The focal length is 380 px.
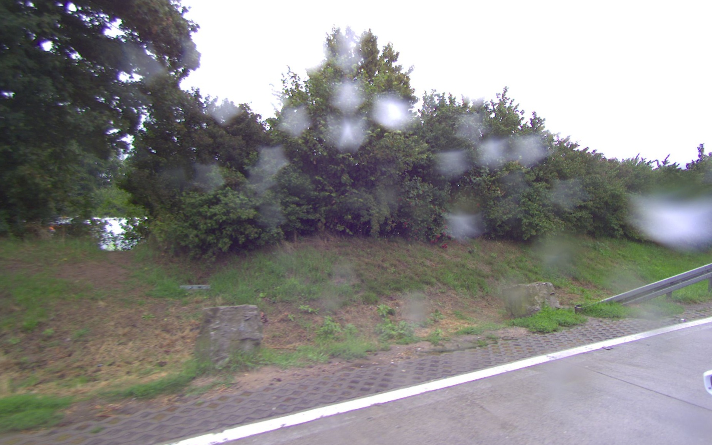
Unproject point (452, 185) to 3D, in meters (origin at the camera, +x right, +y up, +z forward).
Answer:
(3.01, 1.11, 11.85)

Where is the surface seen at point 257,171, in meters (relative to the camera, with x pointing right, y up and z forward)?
(-2.29, 1.14, 8.78)

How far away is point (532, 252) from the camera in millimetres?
11570

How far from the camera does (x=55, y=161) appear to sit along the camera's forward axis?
26.7 feet

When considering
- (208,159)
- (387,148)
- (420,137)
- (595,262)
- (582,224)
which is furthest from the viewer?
(582,224)

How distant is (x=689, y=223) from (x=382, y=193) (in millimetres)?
16233

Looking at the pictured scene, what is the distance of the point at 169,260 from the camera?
759 centimetres

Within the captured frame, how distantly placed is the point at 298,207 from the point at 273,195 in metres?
0.61

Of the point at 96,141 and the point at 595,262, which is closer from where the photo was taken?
the point at 96,141

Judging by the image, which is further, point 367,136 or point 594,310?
point 367,136

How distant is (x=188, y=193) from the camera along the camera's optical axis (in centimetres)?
751

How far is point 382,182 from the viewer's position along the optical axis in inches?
420

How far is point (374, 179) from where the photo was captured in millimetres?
10488

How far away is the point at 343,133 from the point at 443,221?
3829 mm

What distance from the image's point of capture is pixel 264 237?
808 cm

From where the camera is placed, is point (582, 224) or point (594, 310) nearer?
point (594, 310)

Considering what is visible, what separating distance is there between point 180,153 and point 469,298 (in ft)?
23.4

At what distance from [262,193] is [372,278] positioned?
2878mm

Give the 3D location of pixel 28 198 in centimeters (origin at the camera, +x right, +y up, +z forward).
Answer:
(-580, 41, 669)

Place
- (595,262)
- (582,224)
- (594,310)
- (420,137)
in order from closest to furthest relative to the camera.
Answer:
(594,310)
(420,137)
(595,262)
(582,224)

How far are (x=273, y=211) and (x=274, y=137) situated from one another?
1939mm

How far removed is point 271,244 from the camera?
336 inches

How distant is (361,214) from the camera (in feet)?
31.3
